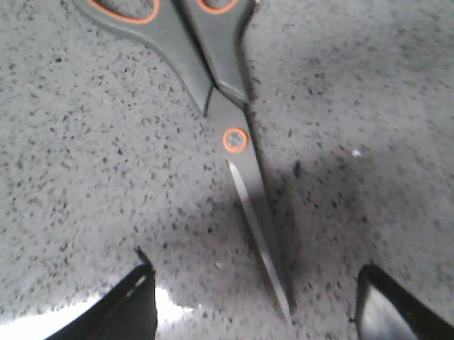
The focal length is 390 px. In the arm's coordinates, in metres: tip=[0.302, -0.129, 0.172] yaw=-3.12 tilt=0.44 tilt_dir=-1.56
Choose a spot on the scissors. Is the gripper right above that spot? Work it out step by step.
Scissors: at (195, 35)
Spot straight below the gripper: (262, 268)
Offset right in the picture ~ -0.026 m
Offset up in the picture ~ 0.104 m
Picture right, in the arm's axes = (cos(yaw), sin(yaw)) = (cos(-3.12), sin(-3.12)) = (-1.000, -0.022)
Picture up, in the arm's axes = (-sin(yaw), cos(yaw)) = (0.022, -1.000)
Move = offset right * picture right + offset up * picture up = -0.026 * (-1.000, -0.022) + 0.104 * (0.022, -1.000) = (0.028, -0.103) m
Goal = tip + move = (0.302, -0.129) + (0.028, -0.103) = (0.330, -0.232) m
Length of the move = sqrt(0.028**2 + (-0.103)**2) = 0.107 m
Lined up (within 0.02 m)? 0.107 >= 0.02, so no
